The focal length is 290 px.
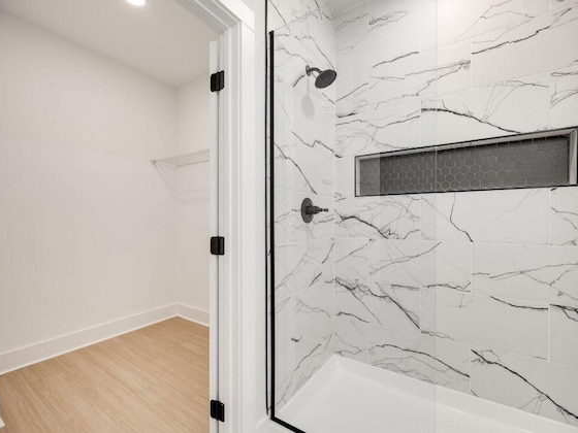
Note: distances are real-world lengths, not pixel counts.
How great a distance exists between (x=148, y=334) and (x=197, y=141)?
6.36ft

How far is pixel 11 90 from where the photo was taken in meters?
2.05

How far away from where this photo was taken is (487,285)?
5.00 ft

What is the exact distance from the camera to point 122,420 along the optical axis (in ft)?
5.15

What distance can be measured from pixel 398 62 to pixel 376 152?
0.47 m

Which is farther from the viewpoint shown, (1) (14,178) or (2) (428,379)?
(1) (14,178)

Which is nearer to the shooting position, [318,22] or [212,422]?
[212,422]

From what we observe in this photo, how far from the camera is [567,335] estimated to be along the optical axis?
1363mm

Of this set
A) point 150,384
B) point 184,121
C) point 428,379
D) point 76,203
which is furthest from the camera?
point 184,121

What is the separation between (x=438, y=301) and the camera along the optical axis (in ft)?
5.44

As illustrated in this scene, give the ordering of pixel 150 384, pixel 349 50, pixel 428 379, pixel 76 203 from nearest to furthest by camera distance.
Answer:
pixel 428 379 → pixel 349 50 → pixel 150 384 → pixel 76 203

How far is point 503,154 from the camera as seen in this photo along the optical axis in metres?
1.51

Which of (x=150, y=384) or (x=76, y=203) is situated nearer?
(x=150, y=384)

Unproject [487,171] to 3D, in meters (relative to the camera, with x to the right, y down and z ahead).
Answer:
(1.07, -0.24, 1.54)

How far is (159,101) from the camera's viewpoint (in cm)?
302

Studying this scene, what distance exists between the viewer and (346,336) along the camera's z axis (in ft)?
5.29

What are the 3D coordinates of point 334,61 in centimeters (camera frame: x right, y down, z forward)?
(26, -87, 160)

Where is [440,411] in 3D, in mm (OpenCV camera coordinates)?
(812, 1052, 1538)

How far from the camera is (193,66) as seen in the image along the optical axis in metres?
2.76

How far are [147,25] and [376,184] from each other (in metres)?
2.16

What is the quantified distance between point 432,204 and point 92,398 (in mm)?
2235

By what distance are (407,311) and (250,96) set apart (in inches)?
46.8

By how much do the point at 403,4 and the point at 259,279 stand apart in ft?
4.97
